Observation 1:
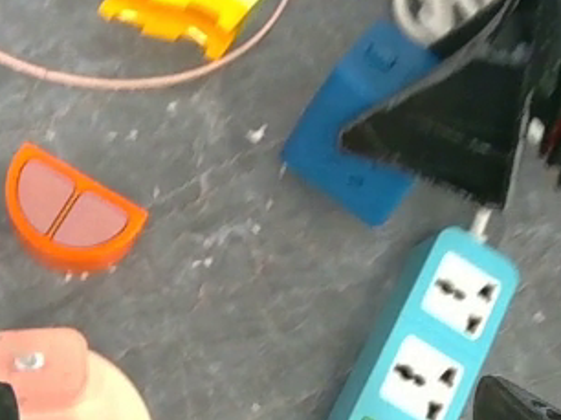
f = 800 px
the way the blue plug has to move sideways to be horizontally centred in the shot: left.
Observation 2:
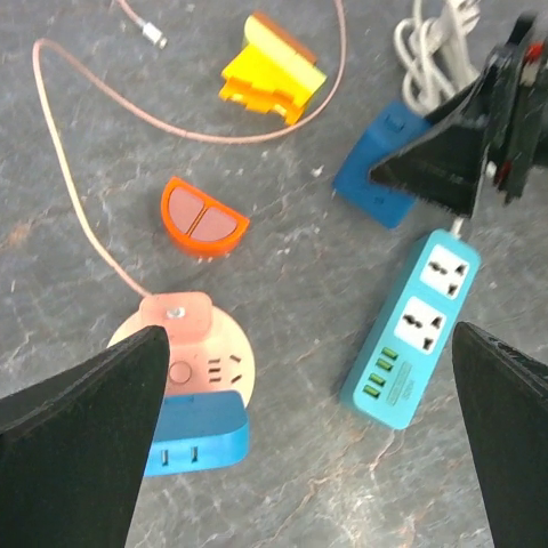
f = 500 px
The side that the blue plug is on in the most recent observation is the right.
